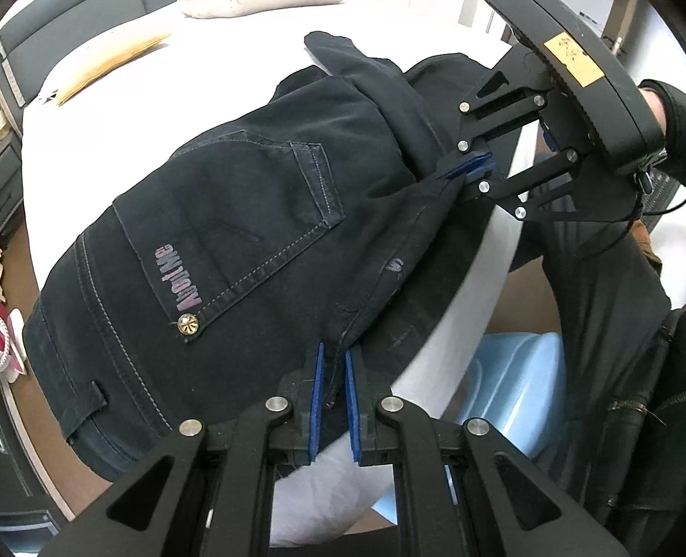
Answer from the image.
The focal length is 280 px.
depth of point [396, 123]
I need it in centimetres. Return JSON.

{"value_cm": 19.5}

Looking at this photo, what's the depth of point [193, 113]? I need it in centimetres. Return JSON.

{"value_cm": 24.4}

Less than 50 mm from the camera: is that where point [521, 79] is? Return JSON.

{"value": false}

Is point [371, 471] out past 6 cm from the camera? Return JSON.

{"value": true}

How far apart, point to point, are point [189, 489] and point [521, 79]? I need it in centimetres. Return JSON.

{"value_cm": 20.9}

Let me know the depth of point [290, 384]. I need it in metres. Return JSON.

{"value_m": 0.085}

